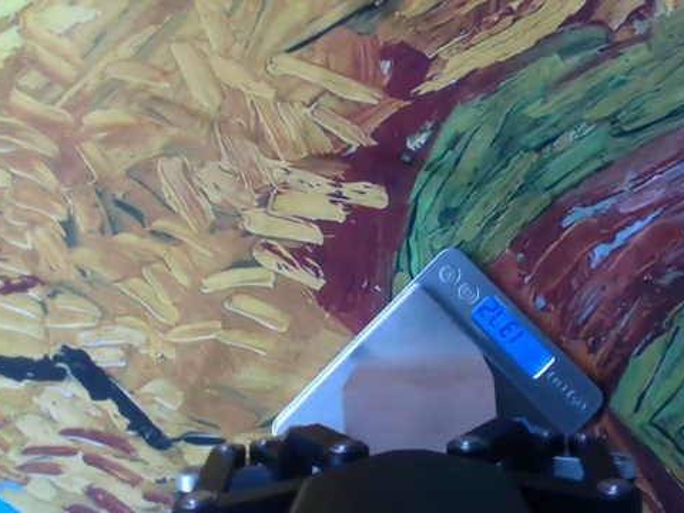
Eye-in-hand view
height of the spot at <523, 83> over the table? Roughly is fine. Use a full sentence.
Measured up from the table, the spot at <523, 83> is at 0 mm.
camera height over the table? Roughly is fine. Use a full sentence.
The camera is 319 mm above the table.
